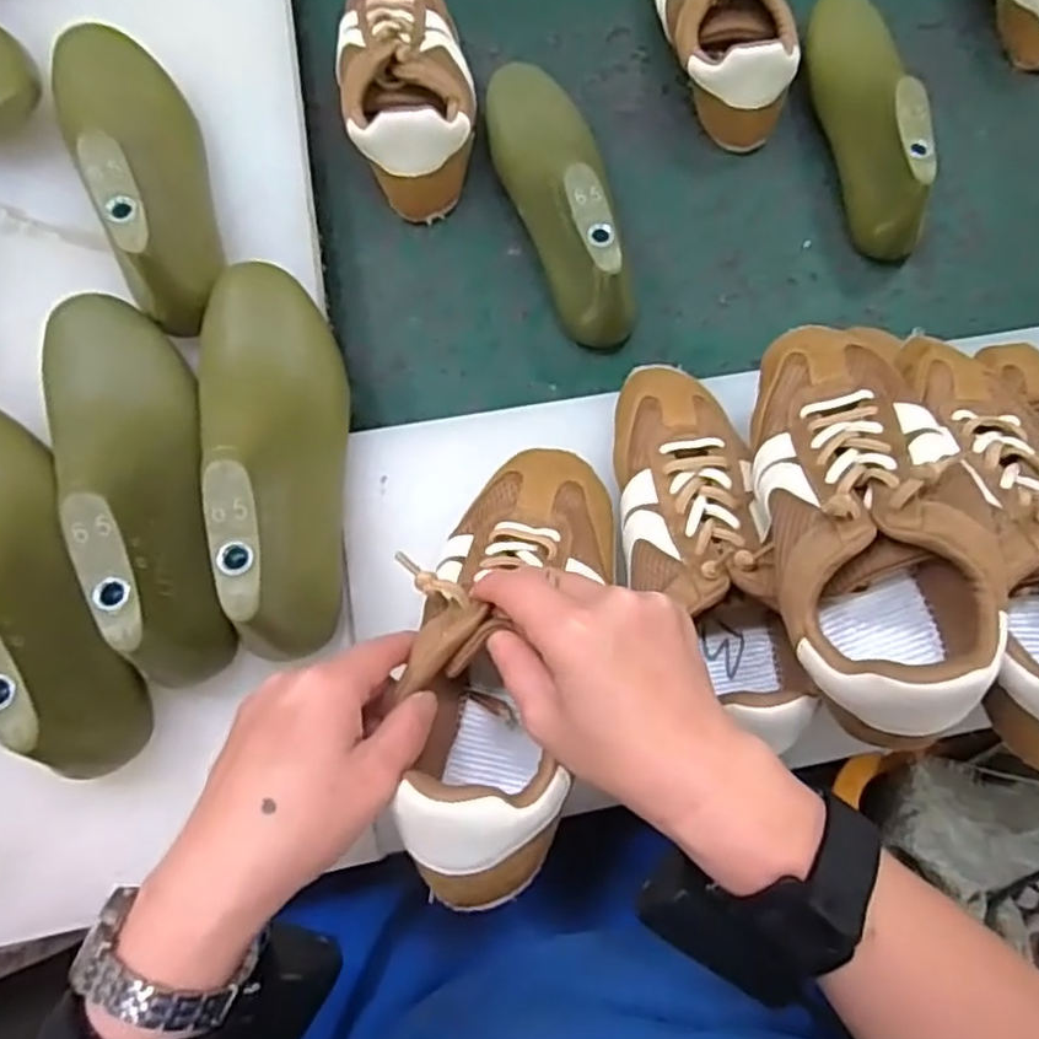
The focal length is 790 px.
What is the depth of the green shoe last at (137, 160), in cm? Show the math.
Opposite edges: (69, 28), (199, 330)
Real size parallel to the image plane ≈ 20.4 cm
Size in the image = √((199 - 69)² + (330 - 28)²) = 329 px
Distance = focal length · real size / size in the image = 790 · 20.4 / 329 = 49.0 cm
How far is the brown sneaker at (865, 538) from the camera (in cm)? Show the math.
Opposite edges: (820, 326), (910, 749)
Real size parallel to the image plane ≈ 20.9 cm
Size in the image = √((910 - 820)² + (749 - 326)²) = 432 px
Distance = focal length · real size / size in the image = 790 · 20.9 / 432 = 38.2 cm
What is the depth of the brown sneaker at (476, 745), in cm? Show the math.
Opposite edges: (509, 459), (498, 905)
Real size parallel to the image plane ≈ 21.4 cm
Size in the image = √((509 - 498)² + (905 - 459)²) = 446 px
Distance = focal length · real size / size in the image = 790 · 21.4 / 446 = 37.9 cm
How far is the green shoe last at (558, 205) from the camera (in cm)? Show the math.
Opposite edges: (505, 65), (623, 343)
Real size parallel to the image plane ≈ 21.2 cm
Size in the image = √((623 - 505)² + (343 - 65)²) = 302 px
Distance = focal length · real size / size in the image = 790 · 21.2 / 302 = 55.5 cm
